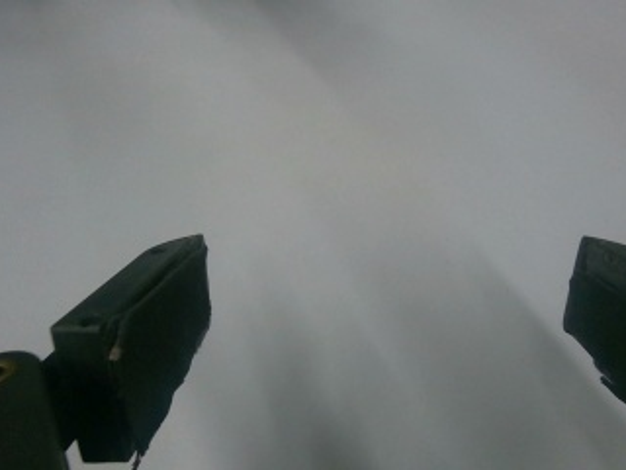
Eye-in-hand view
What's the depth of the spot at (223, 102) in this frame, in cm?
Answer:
Approximately 23.8 cm
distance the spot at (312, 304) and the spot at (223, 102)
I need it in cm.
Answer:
Approximately 13.2 cm
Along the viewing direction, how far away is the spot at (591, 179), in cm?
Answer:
Approximately 19.8 cm
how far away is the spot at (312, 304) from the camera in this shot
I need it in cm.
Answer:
Approximately 16.6 cm
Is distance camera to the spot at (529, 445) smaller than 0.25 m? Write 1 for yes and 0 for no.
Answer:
1
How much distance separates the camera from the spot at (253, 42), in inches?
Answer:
Approximately 10.7 in
